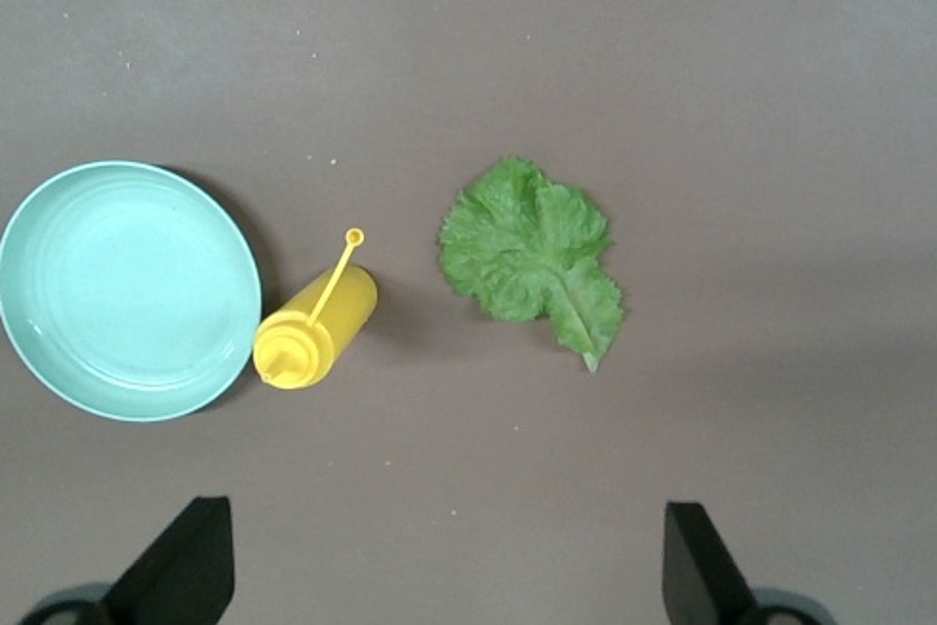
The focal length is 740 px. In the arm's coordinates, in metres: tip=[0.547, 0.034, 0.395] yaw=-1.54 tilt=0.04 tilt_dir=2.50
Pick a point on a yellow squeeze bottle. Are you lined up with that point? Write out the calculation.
Yellow squeeze bottle: pixel (305, 334)
Spot straight below the gripper: (498, 253)
Offset right in the image ≈ -0.104 m
Offset up in the image ≈ -0.023 m
Image right, in the arm's axes = (cos(yaw), sin(yaw)) = (cos(-1.54), sin(-1.54)) = (0.031, -1.000)
Image up, in the arm's axes = (-sin(yaw), cos(yaw)) = (1.000, 0.031)
Move = offset right × image right + offset up × image up = -0.104 × (0.031, -1.000) + (-0.023) × (1.000, 0.031) = (-0.026, 0.103) m
New position = tip + move = (0.547, 0.034) + (-0.026, 0.103) = (0.521, 0.137) m
Length of the move = √((-0.026)² + 0.103²) = 0.106 m
Lined up (within 0.02 m)? 0.106 ≥ 0.02, so no
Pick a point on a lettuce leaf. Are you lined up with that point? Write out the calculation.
Lettuce leaf: pixel (522, 237)
Spot straight below the gripper: (498, 253)
Offset right in the image ≈ 0.018 m
Offset up in the image ≈ 0.012 m
Image right, in the arm's axes = (cos(yaw), sin(yaw)) = (cos(-1.54), sin(-1.54)) = (0.031, -1.000)
Image up, in the arm's axes = (-sin(yaw), cos(yaw)) = (1.000, 0.031)
Move = offset right × image right + offset up × image up = 0.018 × (0.031, -1.000) + 0.012 × (1.000, 0.031) = (0.013, -0.018) m
New position = tip + move = (0.547, 0.034) + (0.013, -0.018) = (0.560, 0.016) m
Length of the move = √(0.013² + (-0.018)²) = 0.022 m
Lined up (within 0.02 m)? 0.022 ≥ 0.02, so no
